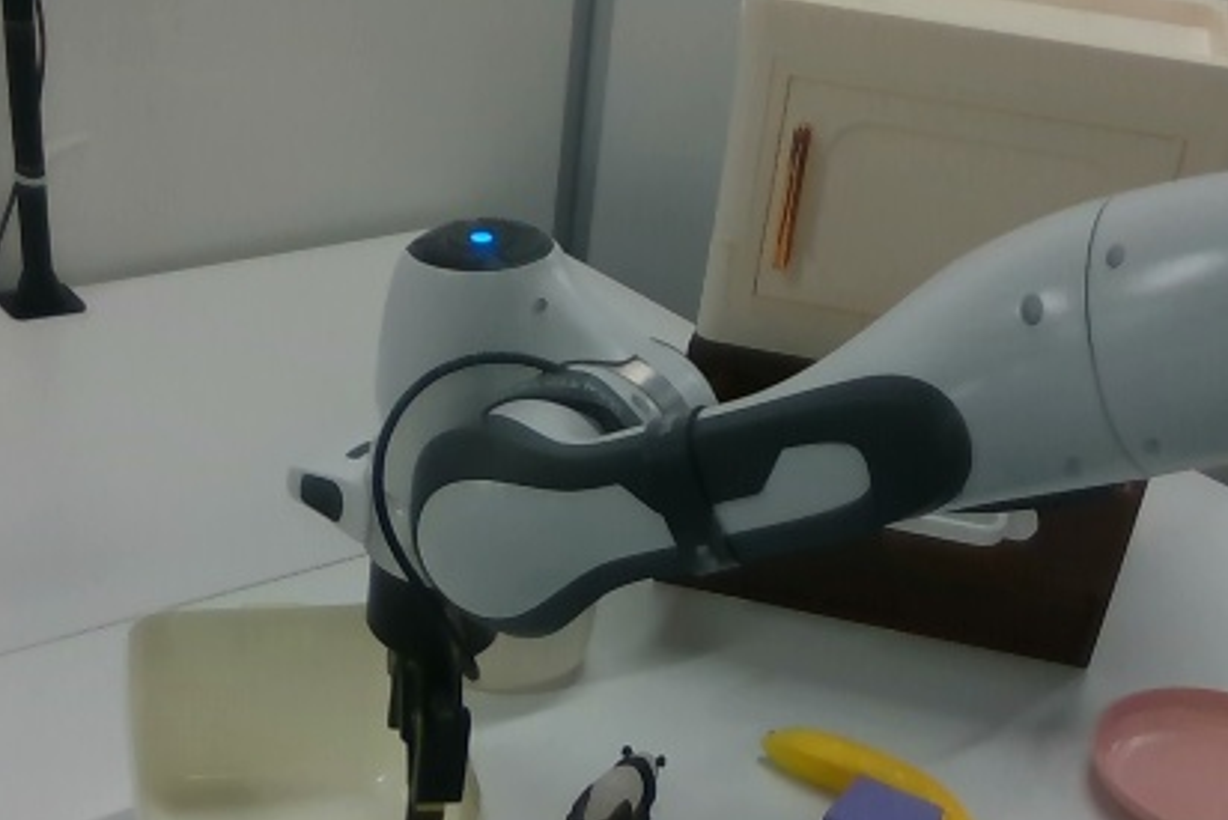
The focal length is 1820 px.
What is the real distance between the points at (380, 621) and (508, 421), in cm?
21.0
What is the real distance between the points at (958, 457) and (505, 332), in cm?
24.4
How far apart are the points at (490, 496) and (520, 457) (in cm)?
2.1
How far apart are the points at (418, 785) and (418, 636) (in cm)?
8.2
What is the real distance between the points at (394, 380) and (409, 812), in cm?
26.7
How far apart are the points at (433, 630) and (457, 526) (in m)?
0.187
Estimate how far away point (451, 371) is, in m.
0.854
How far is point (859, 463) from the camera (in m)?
0.699
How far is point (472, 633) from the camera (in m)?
0.968
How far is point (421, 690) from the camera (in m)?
0.981
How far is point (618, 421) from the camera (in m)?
0.809
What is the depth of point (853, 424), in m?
0.693
